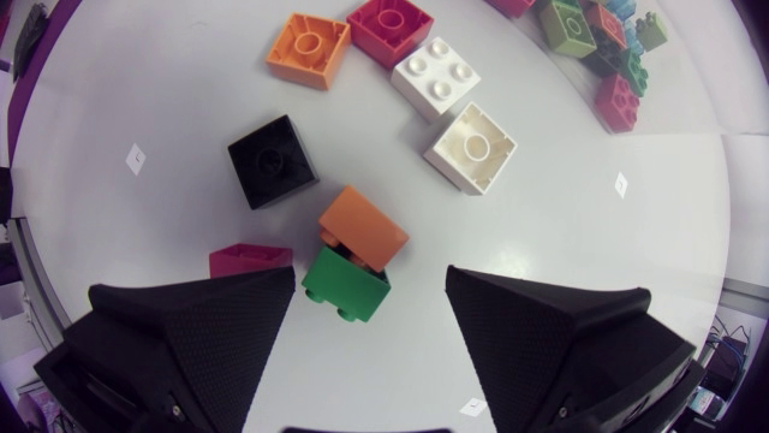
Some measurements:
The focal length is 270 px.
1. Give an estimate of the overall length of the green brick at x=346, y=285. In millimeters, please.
31
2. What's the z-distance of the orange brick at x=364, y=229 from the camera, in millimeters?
106
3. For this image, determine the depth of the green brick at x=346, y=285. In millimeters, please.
103
